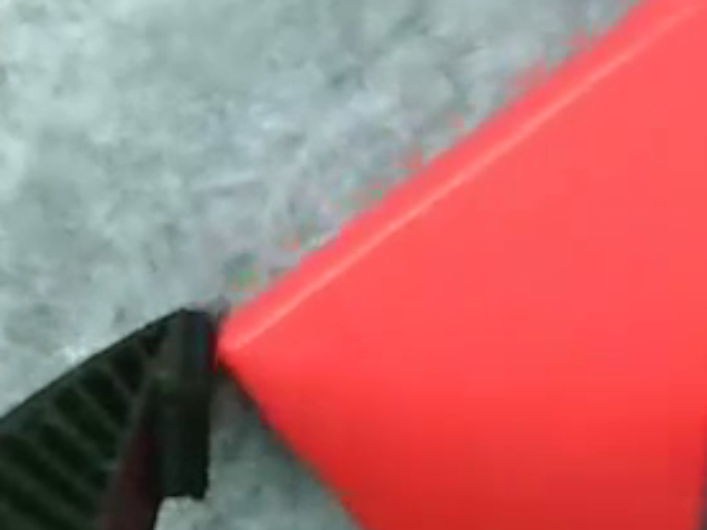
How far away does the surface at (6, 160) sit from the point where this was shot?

Approximately 114 mm

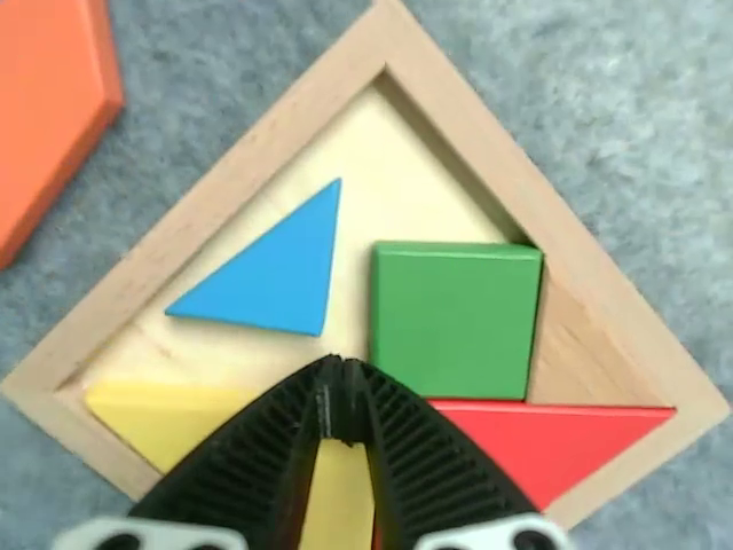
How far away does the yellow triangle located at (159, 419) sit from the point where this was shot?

Approximately 117 mm

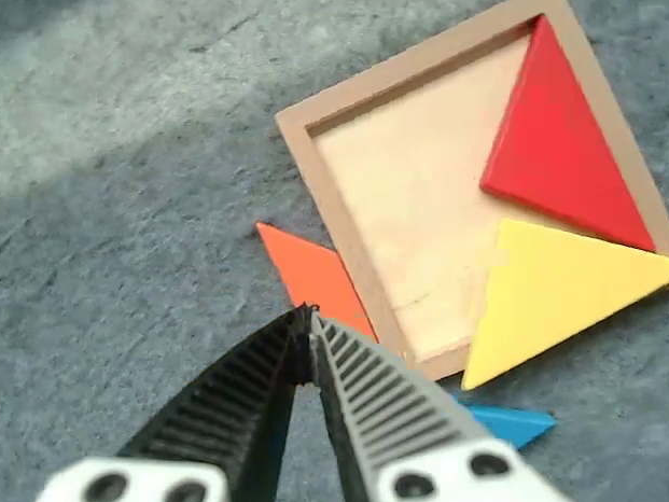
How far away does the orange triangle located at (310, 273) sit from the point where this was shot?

Approximately 190 mm

